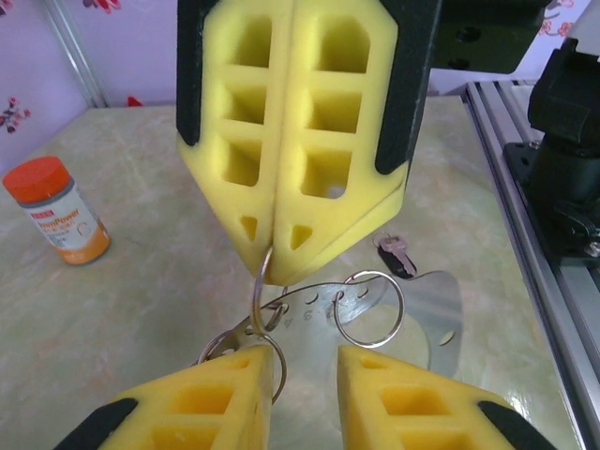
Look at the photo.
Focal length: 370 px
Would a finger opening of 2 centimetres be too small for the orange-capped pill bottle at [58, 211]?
Yes.

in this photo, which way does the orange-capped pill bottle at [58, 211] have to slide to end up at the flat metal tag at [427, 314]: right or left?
Right.

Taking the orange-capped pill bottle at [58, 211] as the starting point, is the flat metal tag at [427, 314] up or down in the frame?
Down.

